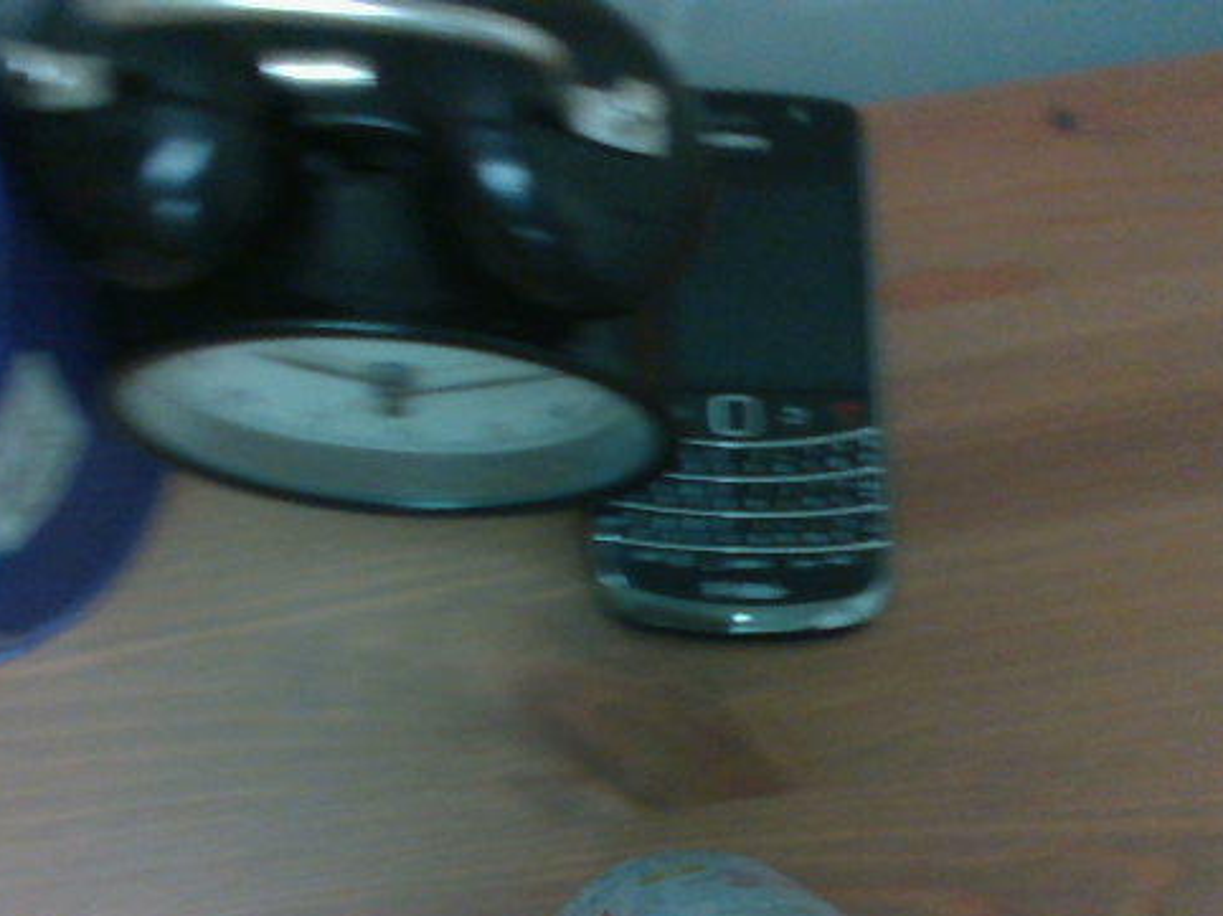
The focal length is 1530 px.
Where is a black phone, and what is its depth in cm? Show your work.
Position in the image: (765, 531)
Opposite edges: (739, 92), (739, 633)
Size in pixels = 633 - 92 = 541 px
Physical size ≈ 11.7 cm
Depth = focal length * physical size / size in pixels = 1530 * 11.7 / 541 = 33.1 cm
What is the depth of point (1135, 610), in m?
0.344
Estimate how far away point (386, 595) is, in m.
0.333
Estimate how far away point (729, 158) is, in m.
0.331
